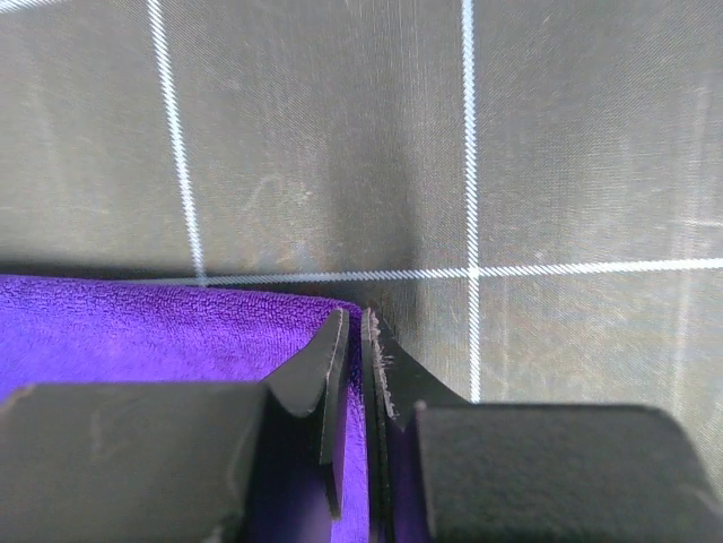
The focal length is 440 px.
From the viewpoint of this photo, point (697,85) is 12.9 centimeters away.
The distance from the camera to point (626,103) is 13.3 centimeters.
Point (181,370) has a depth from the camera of 18.1 centimeters.
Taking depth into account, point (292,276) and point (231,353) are 3.9 centimeters apart.
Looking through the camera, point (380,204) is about 15.5 centimeters away.
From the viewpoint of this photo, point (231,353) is 17.2 centimeters away.
